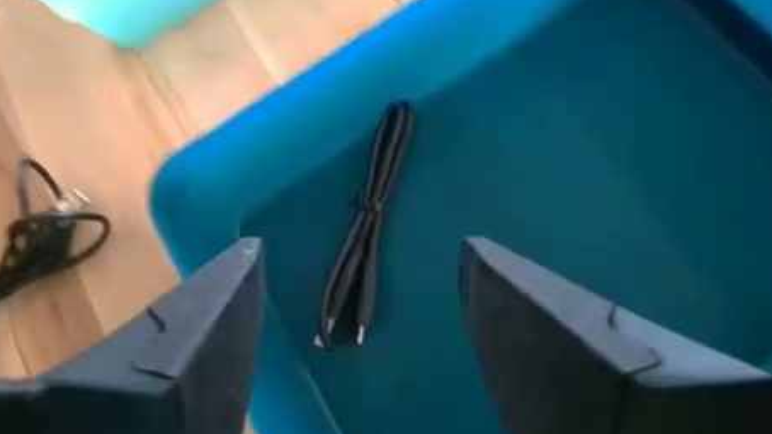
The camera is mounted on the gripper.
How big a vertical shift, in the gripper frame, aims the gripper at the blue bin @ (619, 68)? 0.8 cm up.
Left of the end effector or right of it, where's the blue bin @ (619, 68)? Right.
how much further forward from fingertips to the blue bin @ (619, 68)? Roughly 15.5 cm.
